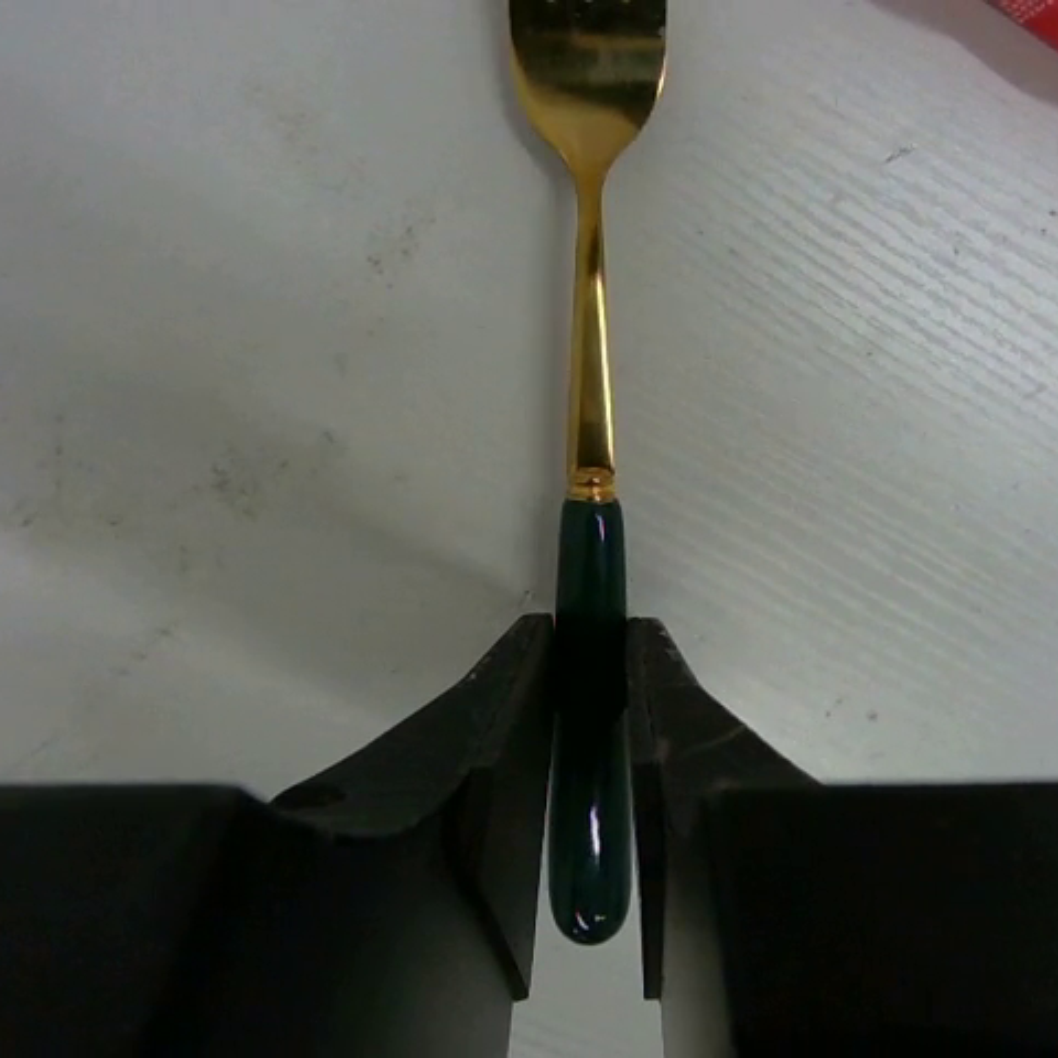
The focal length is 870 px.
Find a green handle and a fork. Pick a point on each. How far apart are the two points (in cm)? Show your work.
Green handle: at (591, 814), depth ≈ 14.5 cm
Fork: at (591, 56), depth ≈ 13.1 cm
Offset in the image plane ≈ 12.0 cm
Depth offset = 14.5 − 13.1 = 1.4 cm
Distance = √(offset in the image plane² + depth offset²) = √(12.0² + 1.4²) = 12.1 cm
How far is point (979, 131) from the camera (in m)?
0.14
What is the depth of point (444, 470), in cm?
15.1
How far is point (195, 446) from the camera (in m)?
0.15
